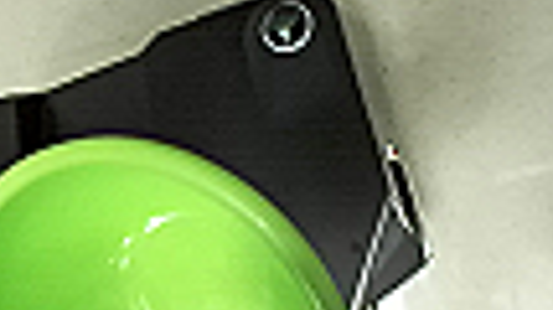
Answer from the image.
The distance between the lens and the lime bowl at (147, 281) is 6 in.
Seen from the camera, point (534, 105) lies at a depth of 27 in.
The estimated depth of point (235, 38) from the camera is 20 in.
The camera is separated from point (359, 229) by 17 in.
Seen from the camera, point (105, 229) lies at a depth of 6 in.
